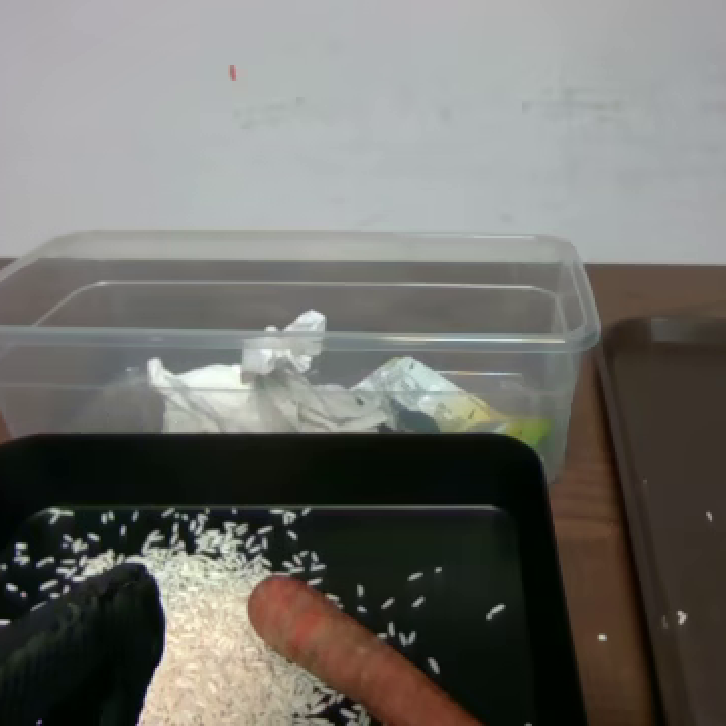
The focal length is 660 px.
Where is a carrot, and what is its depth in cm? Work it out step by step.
Position in the image: (317, 636)
Edge pixels: (339, 690), (378, 639)
Size in pixels = √((378 - 339)² + (690 - 639)²) = 64 px
Real size ≈ 2.2 cm
Distance from the camera = focal length × real size / size in pixels = 660 × 2.2 / 64 = 22.7 cm
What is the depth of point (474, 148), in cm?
56.0
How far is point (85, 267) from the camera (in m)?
0.418
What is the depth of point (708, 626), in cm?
28.0
